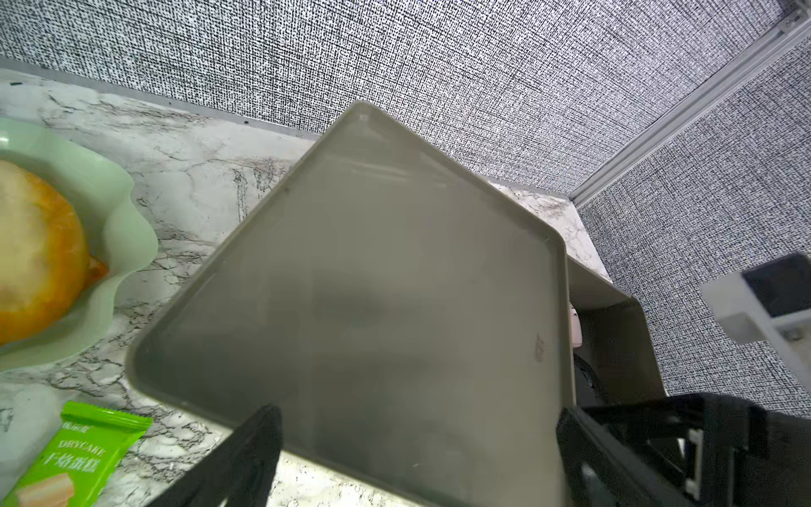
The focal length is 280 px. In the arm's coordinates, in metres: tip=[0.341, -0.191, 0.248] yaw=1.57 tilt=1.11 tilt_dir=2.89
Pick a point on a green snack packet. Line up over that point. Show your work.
Green snack packet: pixel (83, 452)
Where the gripper would land: (373, 424)
Offset right in the image ~ -0.149 m
Offset up in the image ~ -0.008 m
Image right, in the arm's axes = (cos(yaw), sin(yaw)) = (cos(1.57), sin(1.57)) = (0.001, 1.000)
Image up, in the arm's axes = (-sin(yaw), cos(yaw)) = (-1.000, 0.001)
Move = offset right * image right + offset up * image up = -0.149 * (0.001, 1.000) + (-0.008) * (-1.000, 0.001) = (0.008, -0.149) m
Goal = tip + move = (0.341, -0.191) + (0.008, -0.149) = (0.349, -0.340) m
Distance to move = sqrt(0.008**2 + (-0.149)**2) = 0.149 m
Lined up already (within 0.02 m)? 0.149 >= 0.02, so no
